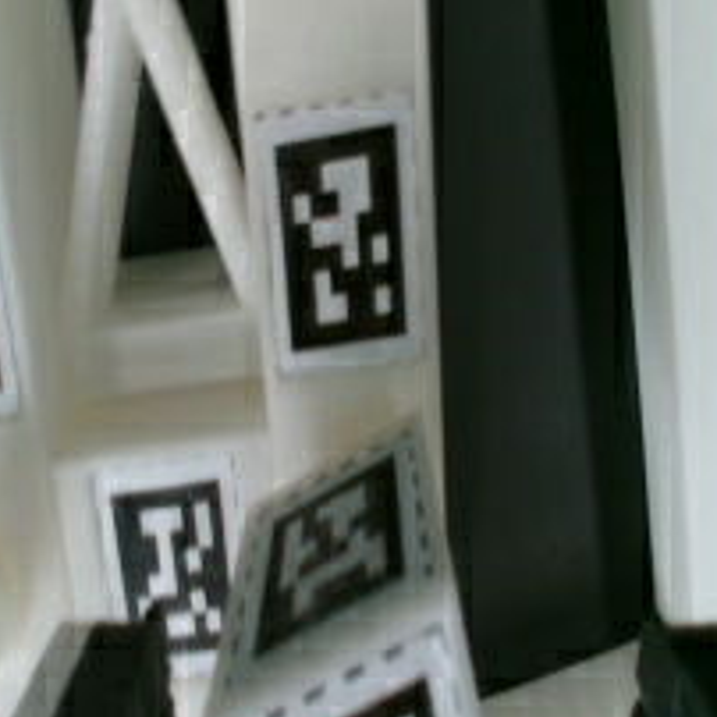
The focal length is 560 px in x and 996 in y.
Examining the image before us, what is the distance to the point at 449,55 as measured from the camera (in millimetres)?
182

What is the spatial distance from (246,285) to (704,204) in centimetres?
13.2

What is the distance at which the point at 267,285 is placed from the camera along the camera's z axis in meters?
0.098

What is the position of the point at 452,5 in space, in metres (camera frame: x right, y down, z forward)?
(0.030, -0.064, 0.179)

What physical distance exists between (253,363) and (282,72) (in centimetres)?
3.2

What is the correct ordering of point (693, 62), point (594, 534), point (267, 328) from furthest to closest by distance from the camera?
point (594, 534)
point (693, 62)
point (267, 328)

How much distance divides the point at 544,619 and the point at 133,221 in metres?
0.172

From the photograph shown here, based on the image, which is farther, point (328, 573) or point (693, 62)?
point (693, 62)

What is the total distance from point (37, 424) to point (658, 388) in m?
0.176

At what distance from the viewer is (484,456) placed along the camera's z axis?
8.11 inches

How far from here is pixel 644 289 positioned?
0.601 ft

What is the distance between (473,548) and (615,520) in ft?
0.173

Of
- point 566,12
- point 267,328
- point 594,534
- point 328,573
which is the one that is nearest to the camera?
point 328,573

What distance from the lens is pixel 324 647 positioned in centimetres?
6.6

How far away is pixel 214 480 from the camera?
104 mm

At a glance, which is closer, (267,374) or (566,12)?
(267,374)

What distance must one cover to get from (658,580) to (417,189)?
0.546ft

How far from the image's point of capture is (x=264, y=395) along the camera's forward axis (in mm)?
105

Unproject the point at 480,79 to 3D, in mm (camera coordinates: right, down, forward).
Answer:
(40, -51, 183)

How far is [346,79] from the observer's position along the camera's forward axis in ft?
0.302

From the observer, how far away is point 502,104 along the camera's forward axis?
18.4cm

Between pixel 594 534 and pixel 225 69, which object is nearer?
pixel 225 69

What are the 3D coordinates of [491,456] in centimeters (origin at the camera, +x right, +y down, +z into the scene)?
(4.9, 2.0, 20.6)
